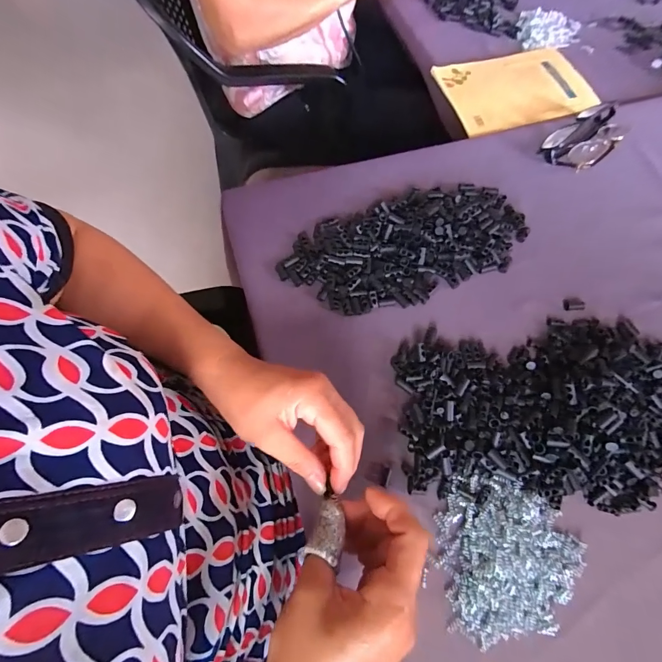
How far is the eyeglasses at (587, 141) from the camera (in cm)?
46.5
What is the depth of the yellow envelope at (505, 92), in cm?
52.3
